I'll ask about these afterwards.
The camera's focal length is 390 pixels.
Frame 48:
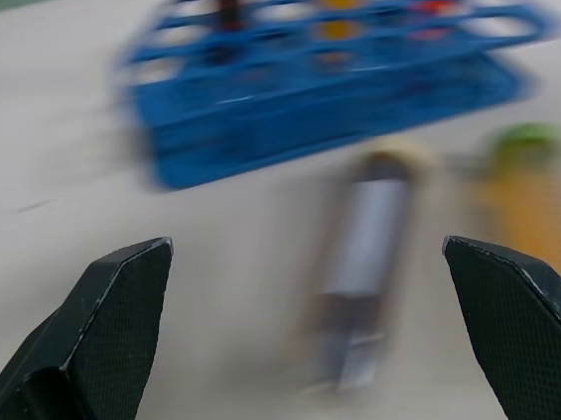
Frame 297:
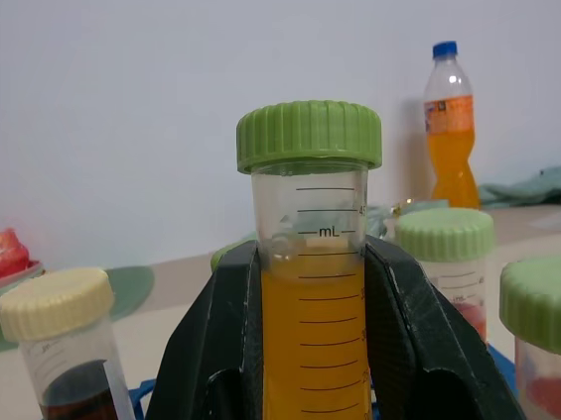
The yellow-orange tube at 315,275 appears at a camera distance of 87 millimeters.
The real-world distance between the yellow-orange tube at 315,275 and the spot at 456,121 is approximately 508 millimeters.
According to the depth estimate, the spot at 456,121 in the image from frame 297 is 523 millimeters from the camera.
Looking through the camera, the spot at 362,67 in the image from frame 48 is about 211 millimeters away.
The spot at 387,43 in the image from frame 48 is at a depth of 224 millimeters.
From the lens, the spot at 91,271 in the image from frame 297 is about 142 millimeters away.
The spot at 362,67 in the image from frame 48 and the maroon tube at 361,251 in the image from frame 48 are 107 millimeters apart.
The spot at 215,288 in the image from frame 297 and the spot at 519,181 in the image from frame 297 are 693 millimeters apart.
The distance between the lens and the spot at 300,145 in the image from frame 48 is 225 millimeters.
